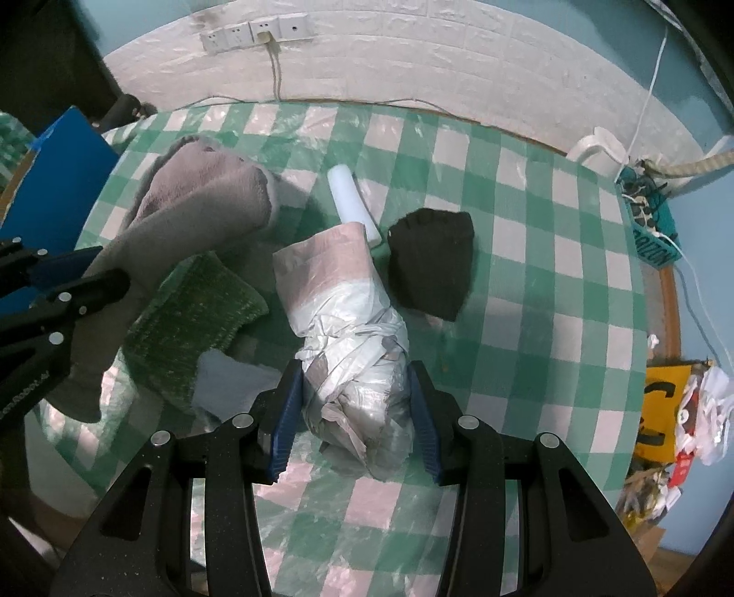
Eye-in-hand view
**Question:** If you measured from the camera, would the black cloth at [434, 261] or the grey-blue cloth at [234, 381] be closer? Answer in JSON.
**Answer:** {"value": "grey-blue cloth"}

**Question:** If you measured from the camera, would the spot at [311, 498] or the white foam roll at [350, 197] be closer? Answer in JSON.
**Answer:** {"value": "spot at [311, 498]"}

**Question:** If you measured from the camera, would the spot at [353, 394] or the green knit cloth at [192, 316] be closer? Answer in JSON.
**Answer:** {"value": "spot at [353, 394]"}

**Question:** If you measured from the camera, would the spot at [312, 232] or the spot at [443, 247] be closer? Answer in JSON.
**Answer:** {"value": "spot at [443, 247]"}

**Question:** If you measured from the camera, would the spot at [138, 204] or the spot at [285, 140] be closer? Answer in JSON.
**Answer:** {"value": "spot at [138, 204]"}

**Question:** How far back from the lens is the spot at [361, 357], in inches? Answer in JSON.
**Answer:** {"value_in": 4.0}

